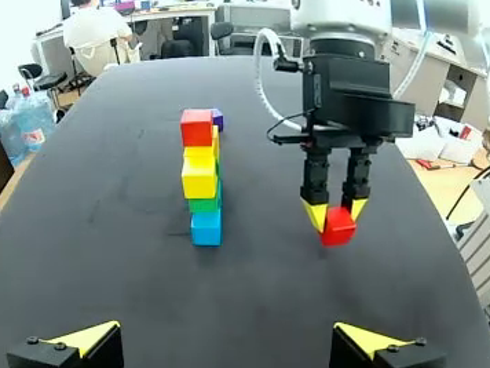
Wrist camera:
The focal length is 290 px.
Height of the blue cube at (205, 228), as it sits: 36 mm
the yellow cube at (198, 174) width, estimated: 33 mm
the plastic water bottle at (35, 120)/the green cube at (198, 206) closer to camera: the green cube
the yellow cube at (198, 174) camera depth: 273 mm
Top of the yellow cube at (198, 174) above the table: 90 mm
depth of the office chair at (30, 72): 1673 mm
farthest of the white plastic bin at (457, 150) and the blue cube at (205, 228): the white plastic bin
